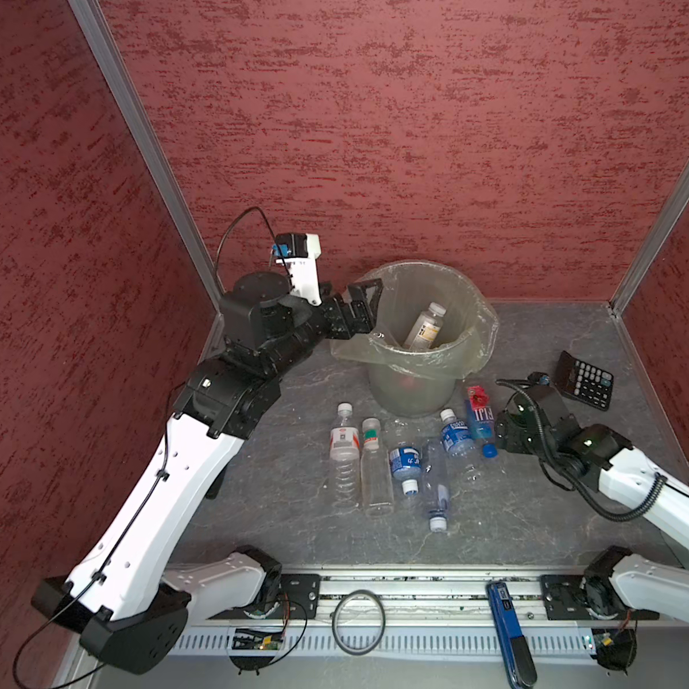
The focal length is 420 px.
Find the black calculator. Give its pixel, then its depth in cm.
(574, 379), 104.1 cm
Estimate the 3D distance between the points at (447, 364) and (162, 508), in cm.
51.2
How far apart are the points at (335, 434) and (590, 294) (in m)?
0.87
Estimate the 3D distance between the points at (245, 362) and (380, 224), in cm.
69.0
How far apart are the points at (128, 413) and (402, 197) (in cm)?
76.9
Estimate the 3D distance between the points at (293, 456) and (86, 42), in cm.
87.5
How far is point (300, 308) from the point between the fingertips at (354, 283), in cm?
12.3
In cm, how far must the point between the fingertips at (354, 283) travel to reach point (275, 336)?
20.2
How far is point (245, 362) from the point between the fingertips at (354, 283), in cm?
22.3
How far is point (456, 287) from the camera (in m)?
0.90
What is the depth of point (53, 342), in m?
0.67
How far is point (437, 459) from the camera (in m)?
0.90
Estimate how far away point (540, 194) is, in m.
0.99
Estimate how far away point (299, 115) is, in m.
0.85
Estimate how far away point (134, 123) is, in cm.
85.5
